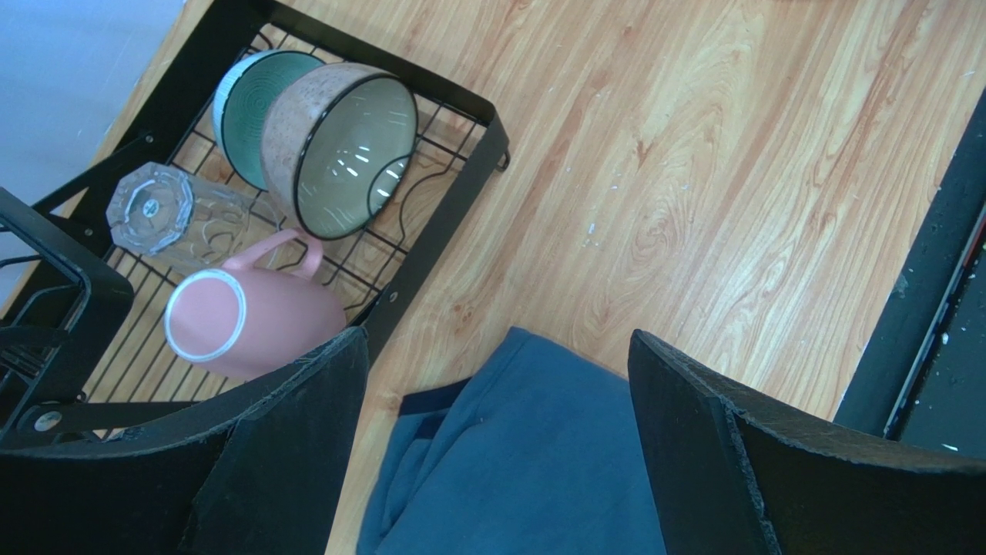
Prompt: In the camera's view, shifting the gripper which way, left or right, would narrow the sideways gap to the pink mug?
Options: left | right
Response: left

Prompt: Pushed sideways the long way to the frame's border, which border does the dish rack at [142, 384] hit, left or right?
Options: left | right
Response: right

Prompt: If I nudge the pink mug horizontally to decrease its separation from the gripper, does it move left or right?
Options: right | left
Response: right

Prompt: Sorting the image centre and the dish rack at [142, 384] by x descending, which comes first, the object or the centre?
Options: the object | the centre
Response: the centre

